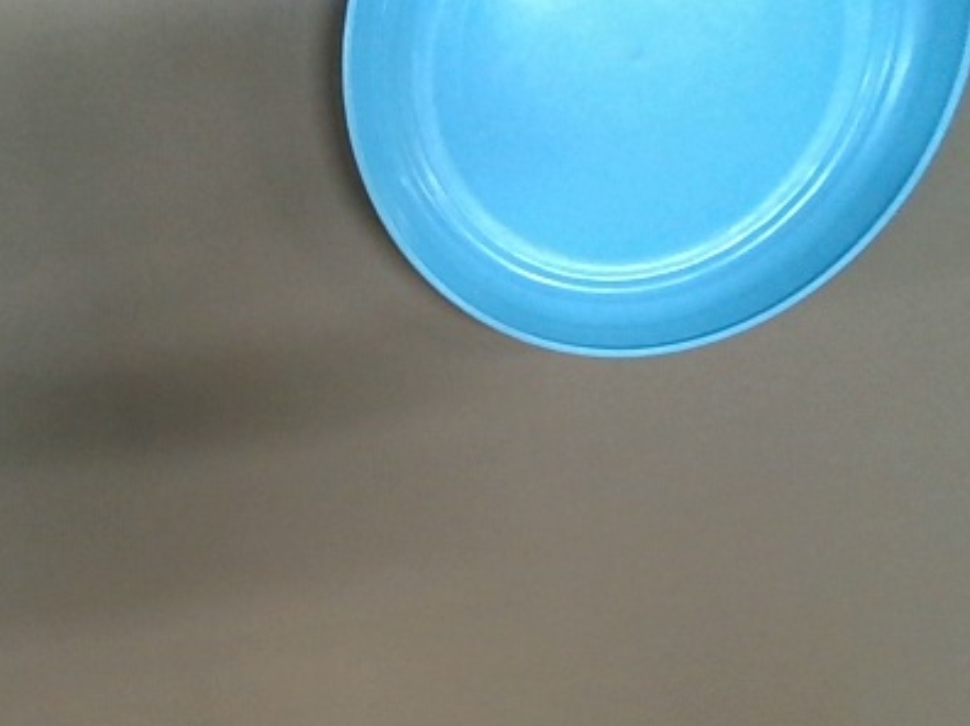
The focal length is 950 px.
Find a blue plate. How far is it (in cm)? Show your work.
Location: (648, 99)
Edges: (348, 113), (951, 113)
Size in the image = 951 - 348 = 603 px
Physical size ≈ 19.4 cm
Depth = focal length * physical size / size in the image = 950 * 19.4 / 603 = 30.6 cm
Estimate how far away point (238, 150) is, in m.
0.335
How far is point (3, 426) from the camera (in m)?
0.390
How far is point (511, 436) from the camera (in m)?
0.388
